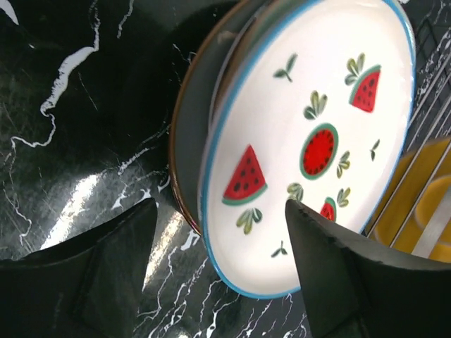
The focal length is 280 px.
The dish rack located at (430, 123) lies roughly 44cm from the fingertips.
